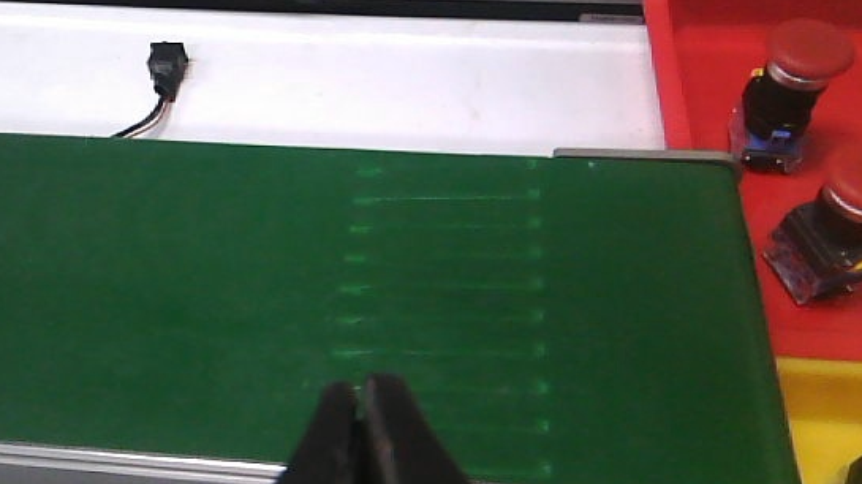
From the camera's view, if a tape measure were pulled out from the gripper to reach the red button at (x=812, y=49), which way would it extend, left or right?
Right.

Which of the gripper's sides, left or right, faces the red button at (x=812, y=49) from the wrist camera's view?
Right.

The red tray at (x=710, y=16) would linger in the frame longest under a pan in which direction, left or right?
Right.

Should a rope on the red tray at (x=710, y=16) be pulled leftwards to centre it in the frame?
Yes.

